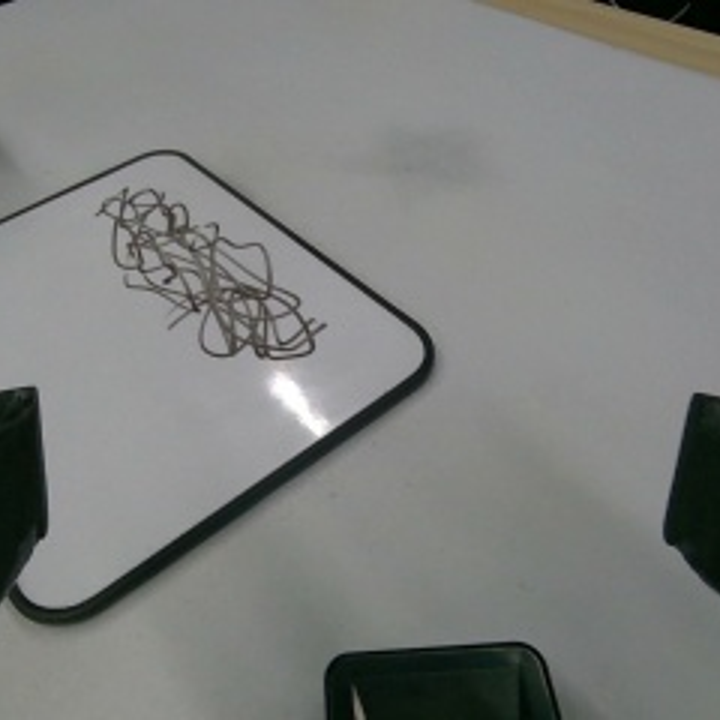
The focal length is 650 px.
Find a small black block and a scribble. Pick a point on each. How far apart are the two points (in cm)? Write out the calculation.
Small black block: at (439, 682), depth ~ 14.2 cm
Scribble: at (208, 277), depth ~ 27.3 cm
Gap across the image ~ 12.4 cm
Depth gap = 27.3 - 14.2 = 13.1 cm
Straight-line distance = sqrt(gap across the image**2 + depth gap**2) = sqrt(12.4**2 + 13.1**2) = 18.0 cm
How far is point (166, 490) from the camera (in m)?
0.21
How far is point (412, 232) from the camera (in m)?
0.29
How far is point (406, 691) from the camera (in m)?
0.14
